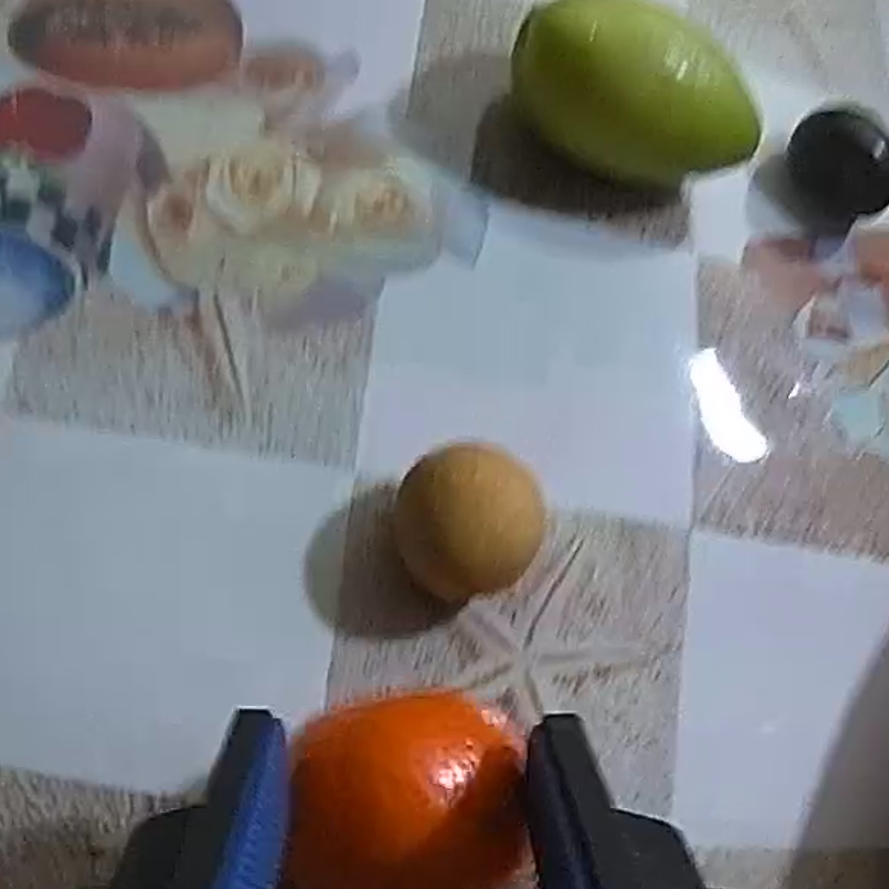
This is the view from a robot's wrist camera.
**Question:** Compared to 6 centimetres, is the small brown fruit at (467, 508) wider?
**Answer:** no

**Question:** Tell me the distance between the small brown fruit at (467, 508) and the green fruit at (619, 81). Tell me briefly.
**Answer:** About 9.0 centimetres, straight-line.

